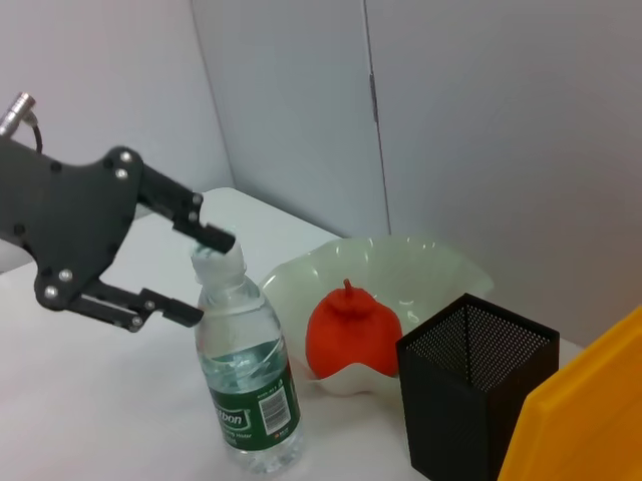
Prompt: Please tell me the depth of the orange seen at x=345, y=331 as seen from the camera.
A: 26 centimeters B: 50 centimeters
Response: B: 50 centimeters

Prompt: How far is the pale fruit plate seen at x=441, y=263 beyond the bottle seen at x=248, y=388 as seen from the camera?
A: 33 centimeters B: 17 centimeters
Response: B: 17 centimeters

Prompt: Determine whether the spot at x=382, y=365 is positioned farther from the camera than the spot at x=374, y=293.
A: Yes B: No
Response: B: No

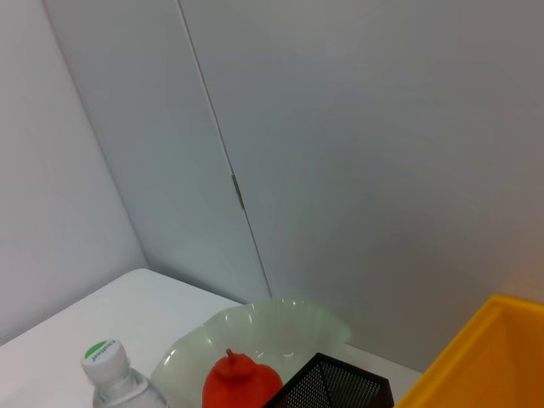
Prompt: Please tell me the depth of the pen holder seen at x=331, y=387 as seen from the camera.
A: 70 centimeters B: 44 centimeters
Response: B: 44 centimeters

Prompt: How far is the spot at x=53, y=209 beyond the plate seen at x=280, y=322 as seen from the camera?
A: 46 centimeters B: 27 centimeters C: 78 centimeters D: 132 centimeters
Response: B: 27 centimeters

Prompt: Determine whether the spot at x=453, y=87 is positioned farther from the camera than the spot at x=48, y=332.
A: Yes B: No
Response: B: No

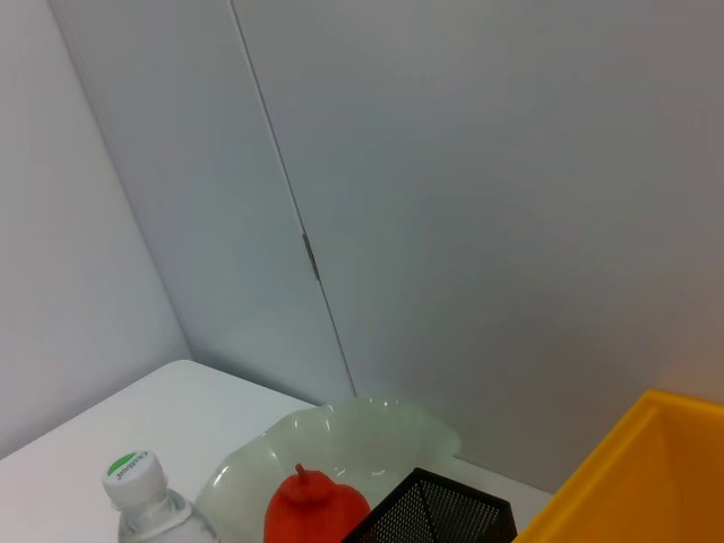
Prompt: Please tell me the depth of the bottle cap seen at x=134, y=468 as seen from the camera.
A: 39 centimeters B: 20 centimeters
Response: A: 39 centimeters

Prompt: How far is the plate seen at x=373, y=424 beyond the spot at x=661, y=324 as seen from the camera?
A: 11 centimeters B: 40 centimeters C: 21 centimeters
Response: C: 21 centimeters

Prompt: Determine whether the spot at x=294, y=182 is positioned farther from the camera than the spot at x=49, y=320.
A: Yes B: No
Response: B: No

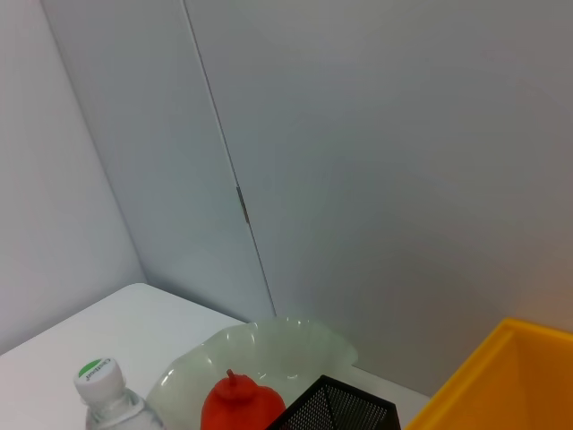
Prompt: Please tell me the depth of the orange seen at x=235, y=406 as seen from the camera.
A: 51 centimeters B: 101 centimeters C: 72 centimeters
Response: A: 51 centimeters

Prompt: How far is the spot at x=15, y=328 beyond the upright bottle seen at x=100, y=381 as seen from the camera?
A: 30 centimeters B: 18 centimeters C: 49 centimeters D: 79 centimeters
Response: C: 49 centimeters

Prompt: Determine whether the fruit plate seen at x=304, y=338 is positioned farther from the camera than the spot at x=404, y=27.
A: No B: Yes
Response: B: Yes

